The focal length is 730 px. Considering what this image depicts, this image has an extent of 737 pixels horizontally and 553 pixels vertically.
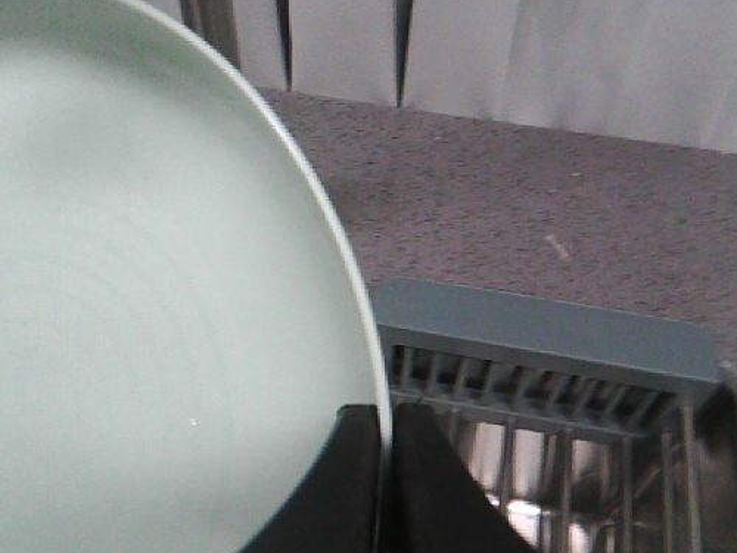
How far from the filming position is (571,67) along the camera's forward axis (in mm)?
466

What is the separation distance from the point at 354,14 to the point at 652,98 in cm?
19.7

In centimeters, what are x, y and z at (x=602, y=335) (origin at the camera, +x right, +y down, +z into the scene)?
(12.6, 3.2, 39.3)

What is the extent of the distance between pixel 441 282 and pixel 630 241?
0.122 m

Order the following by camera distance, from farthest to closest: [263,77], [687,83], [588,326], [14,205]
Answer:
[263,77]
[687,83]
[588,326]
[14,205]

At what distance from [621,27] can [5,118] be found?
37.7cm

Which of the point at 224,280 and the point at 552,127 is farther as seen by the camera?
the point at 552,127

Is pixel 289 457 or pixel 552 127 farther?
pixel 552 127

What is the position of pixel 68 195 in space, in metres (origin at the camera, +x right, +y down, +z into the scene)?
(-0.064, -0.018, 0.160)

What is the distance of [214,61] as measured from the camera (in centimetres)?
13.6

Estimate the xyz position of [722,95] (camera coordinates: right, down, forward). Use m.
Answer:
(0.222, -0.114, 0.455)

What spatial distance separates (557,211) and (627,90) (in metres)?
0.093

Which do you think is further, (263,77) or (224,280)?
(263,77)

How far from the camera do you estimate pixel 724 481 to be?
1.184ft

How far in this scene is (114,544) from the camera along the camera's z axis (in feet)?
0.507

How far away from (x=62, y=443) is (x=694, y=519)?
0.309 m

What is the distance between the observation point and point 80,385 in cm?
15.9

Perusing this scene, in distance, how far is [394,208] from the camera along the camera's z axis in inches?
18.00

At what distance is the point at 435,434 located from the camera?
104 millimetres

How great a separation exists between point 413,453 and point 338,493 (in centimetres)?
1.4

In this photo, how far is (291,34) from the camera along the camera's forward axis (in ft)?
1.593

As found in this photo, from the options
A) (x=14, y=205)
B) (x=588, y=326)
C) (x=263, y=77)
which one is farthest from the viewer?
(x=263, y=77)

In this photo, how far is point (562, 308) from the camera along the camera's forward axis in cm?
40.6
